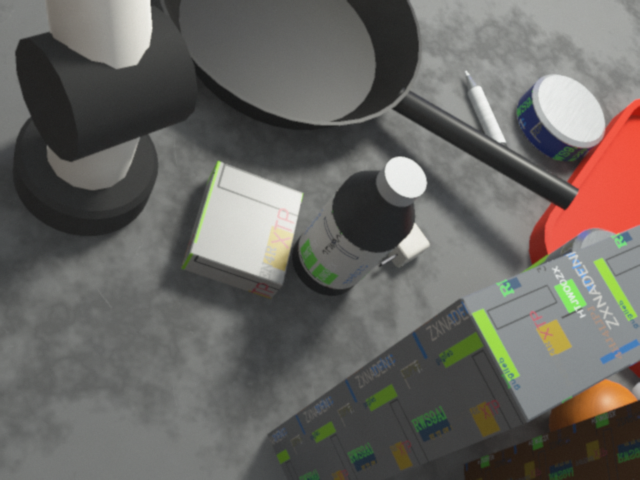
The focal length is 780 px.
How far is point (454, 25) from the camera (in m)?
0.806
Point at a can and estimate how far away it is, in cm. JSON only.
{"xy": [560, 118], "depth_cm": 75.1}
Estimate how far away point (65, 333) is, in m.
0.520
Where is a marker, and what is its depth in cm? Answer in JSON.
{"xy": [483, 110], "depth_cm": 74.9}
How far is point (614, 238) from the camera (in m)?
0.380
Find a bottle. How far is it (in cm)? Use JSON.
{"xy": [358, 227], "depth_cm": 52.6}
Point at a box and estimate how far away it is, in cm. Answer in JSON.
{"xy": [243, 231], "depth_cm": 57.3}
